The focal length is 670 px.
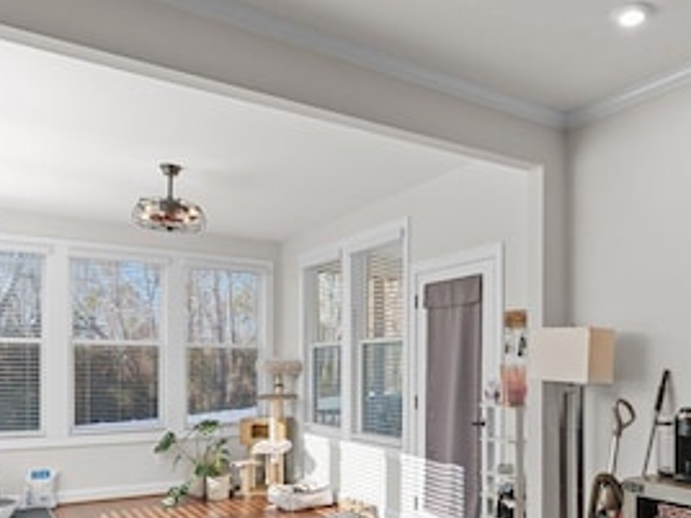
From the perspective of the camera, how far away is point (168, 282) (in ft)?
24.0

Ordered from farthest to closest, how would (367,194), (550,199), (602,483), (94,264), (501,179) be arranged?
(94,264) → (367,194) → (501,179) → (550,199) → (602,483)

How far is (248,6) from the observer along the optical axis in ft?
9.93

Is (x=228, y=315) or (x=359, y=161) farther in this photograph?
(x=228, y=315)

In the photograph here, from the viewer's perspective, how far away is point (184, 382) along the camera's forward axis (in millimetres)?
7209

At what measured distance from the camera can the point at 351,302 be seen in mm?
6371

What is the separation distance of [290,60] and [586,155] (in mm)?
1811

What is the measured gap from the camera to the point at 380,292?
6087 millimetres

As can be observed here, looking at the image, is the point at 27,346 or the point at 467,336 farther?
the point at 27,346

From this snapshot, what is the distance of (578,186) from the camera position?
3926 mm

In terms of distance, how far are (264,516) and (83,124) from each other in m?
3.48

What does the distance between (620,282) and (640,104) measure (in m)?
0.94

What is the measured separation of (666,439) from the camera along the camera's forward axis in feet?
10.4

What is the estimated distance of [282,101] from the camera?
3114 mm

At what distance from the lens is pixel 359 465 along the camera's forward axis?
5954 mm

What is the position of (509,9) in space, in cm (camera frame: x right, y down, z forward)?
(70, -100, 293)

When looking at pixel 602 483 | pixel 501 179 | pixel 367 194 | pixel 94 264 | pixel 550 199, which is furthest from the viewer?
pixel 94 264

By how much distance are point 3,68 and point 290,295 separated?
14.1 feet

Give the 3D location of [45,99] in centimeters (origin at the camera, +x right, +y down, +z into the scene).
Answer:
(-159, -81, 402)

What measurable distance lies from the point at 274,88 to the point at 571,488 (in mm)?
2665

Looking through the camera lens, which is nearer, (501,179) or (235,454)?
(501,179)

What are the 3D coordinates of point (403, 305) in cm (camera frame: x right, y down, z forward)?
(51, 43, 564)

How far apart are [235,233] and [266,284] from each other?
727mm
